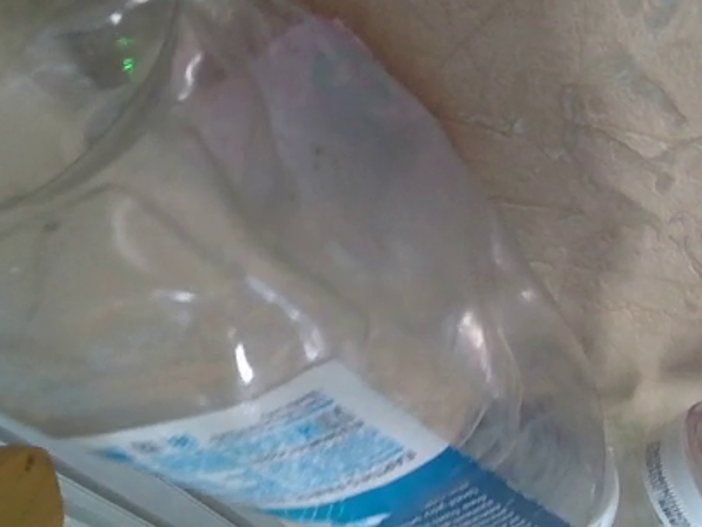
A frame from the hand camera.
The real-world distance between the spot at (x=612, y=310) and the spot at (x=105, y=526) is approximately 22.7 cm.
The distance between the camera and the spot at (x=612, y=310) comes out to 17.4 cm.
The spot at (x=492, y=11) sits 9.9 cm from the camera.
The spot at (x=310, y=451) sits 7.6 cm from the camera.
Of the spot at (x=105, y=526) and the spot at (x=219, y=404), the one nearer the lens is the spot at (x=219, y=404).
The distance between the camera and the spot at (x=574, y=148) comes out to 12.4 cm.
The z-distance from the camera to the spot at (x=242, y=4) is 8.6 cm.
